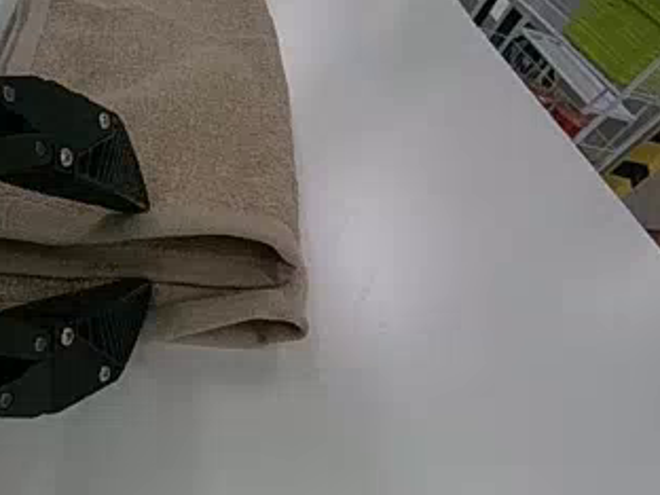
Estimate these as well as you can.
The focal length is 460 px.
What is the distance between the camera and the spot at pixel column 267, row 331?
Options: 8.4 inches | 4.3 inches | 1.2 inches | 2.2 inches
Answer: 8.4 inches
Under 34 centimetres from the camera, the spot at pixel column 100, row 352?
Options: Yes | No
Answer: Yes
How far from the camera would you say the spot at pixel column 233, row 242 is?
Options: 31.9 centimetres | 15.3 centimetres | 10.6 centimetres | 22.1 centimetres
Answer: 22.1 centimetres
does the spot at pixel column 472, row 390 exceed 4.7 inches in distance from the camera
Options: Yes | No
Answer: Yes
